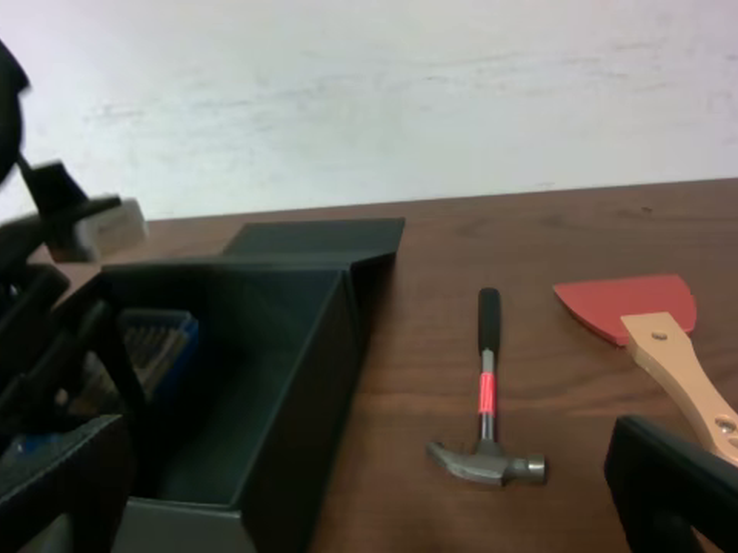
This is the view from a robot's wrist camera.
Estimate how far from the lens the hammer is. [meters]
The z-distance from the camera to the hammer is 0.268 m.

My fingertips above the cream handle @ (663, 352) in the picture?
No.

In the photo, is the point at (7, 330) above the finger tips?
Yes.

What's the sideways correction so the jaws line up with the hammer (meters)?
Measured left/right from the fingertips, the hammer sits 0.063 m to the right.

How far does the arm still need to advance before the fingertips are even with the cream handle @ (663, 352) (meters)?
Looking down the gripper's axis, the fingertips are behind the cream handle by 0.196 m.

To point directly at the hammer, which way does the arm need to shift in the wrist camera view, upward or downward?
The gripper, to aim squarely at the hammer, must move in the image down.

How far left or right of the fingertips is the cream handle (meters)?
The left/right displacement of the cream handle relative to the tool tip is 0.188 m to the right.

